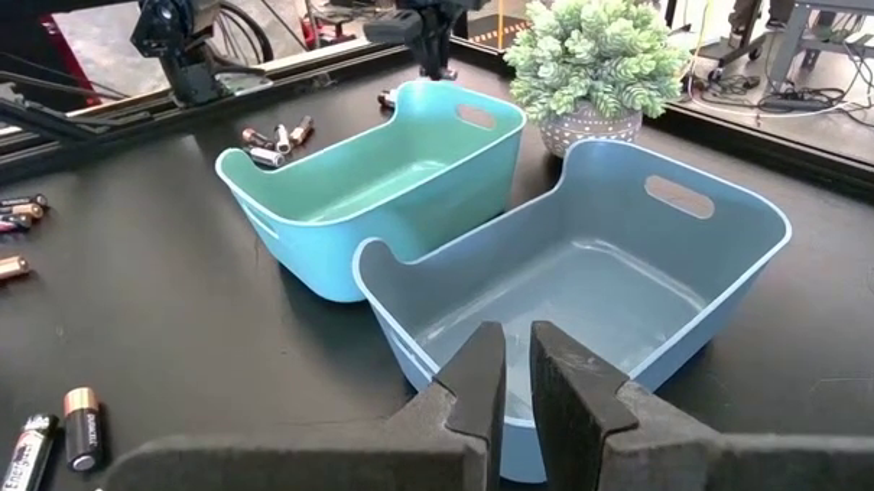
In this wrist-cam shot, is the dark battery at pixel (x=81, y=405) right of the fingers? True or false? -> False.
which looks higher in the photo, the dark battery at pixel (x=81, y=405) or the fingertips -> The fingertips are higher in the photo.
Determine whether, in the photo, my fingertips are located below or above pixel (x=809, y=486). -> In the photo, the fingertips are above pixel (x=809, y=486).
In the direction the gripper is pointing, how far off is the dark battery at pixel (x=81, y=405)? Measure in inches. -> That'd be 4.4 inches.
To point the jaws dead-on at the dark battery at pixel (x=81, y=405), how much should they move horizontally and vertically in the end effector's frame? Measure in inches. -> You'd move 8.7 inches left and 4.2 inches down.
